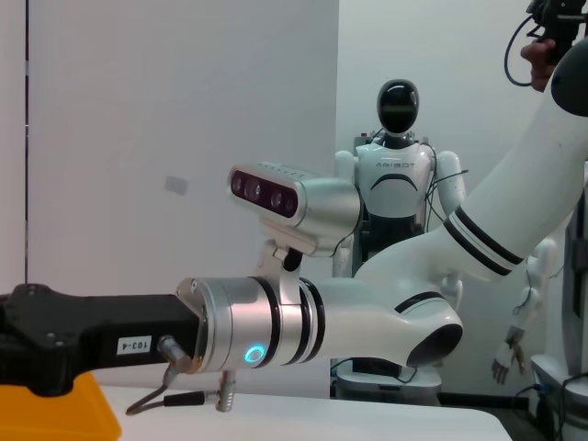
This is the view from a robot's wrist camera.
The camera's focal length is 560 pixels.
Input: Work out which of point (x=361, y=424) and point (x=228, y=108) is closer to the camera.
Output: Point (x=361, y=424).
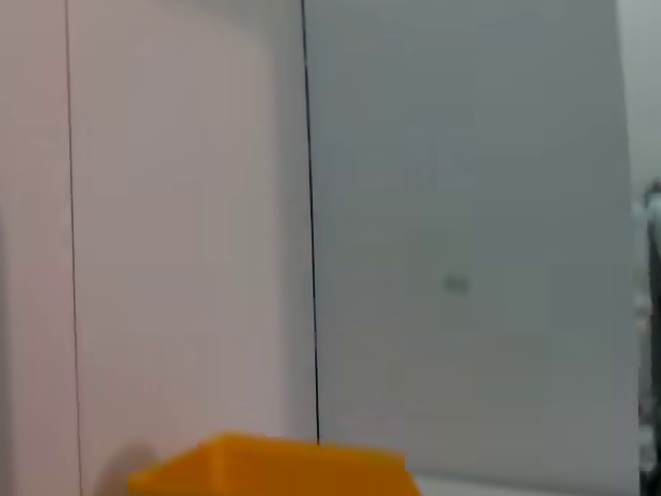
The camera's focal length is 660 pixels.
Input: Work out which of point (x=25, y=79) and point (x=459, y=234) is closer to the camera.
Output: Point (x=25, y=79).
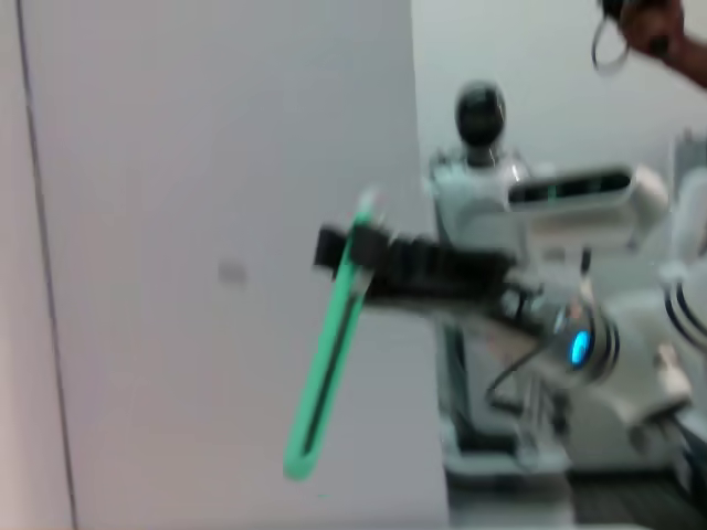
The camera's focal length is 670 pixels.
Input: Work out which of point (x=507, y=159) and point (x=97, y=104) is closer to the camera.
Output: Point (x=97, y=104).
